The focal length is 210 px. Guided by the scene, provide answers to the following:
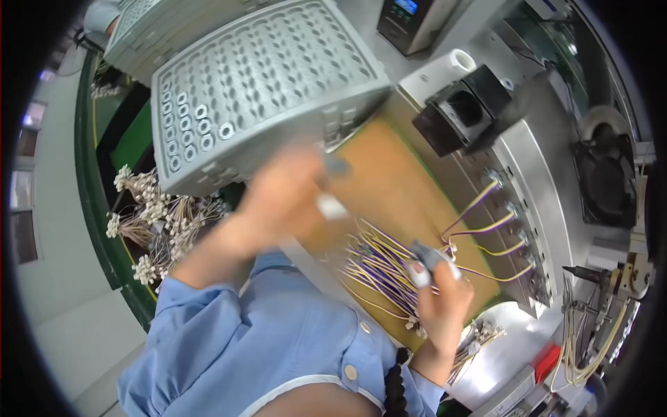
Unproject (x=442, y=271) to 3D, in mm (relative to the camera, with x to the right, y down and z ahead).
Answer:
(103, 56, 186)

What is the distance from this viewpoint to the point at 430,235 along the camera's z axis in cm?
35.1

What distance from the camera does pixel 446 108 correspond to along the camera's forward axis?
215 millimetres

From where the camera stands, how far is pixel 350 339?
0.204 m

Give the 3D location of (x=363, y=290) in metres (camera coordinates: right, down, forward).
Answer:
(0.044, 0.130, 0.349)

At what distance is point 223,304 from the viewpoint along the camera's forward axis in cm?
19.1

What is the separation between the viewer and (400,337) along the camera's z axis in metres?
0.369

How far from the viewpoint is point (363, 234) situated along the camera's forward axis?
33.9cm

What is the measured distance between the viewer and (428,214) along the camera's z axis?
1.134ft

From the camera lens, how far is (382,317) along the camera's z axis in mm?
359

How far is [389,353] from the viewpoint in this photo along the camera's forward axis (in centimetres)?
23.6
